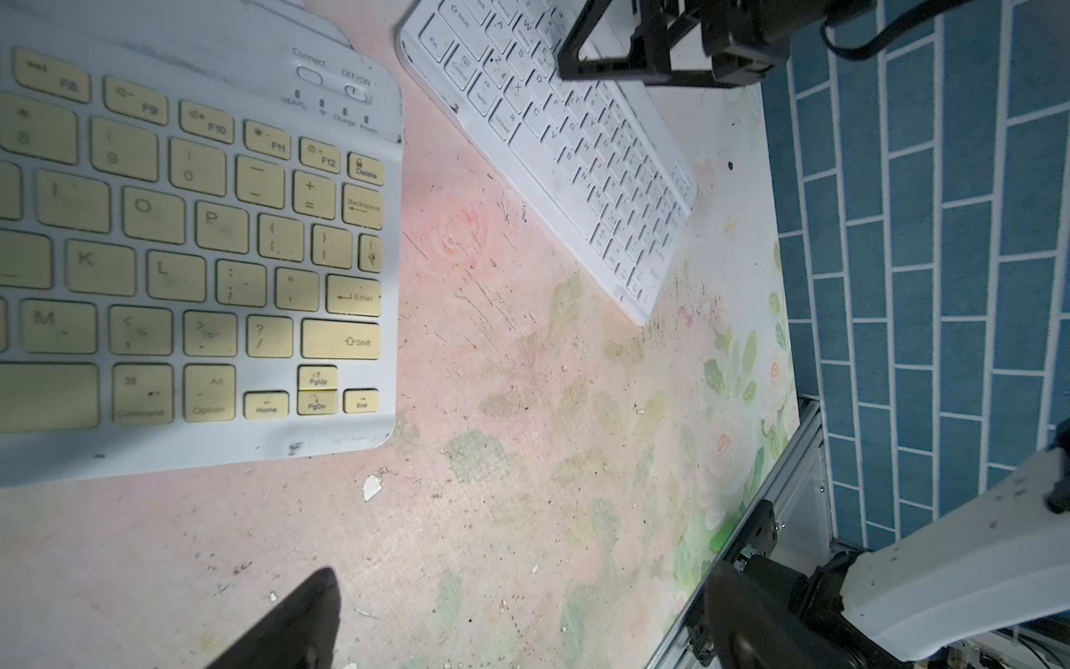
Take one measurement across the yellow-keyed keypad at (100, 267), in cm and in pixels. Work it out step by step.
True size ≈ 1.4 cm
Edge pixels: (98, 293), (102, 244)
Size in pixels = √((102 − 98)² + (293 − 244)²) = 49 px
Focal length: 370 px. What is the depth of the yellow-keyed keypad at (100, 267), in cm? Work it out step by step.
Distance = focal length × true size / size in pixels = 370 × 1.4 / 49 = 10.6 cm
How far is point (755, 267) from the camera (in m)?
0.432
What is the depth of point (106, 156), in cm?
11.1
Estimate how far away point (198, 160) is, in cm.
12.4
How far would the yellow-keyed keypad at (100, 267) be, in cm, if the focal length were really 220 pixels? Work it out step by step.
Distance = focal length × true size / size in pixels = 220 × 1.4 / 49 = 6.3 cm
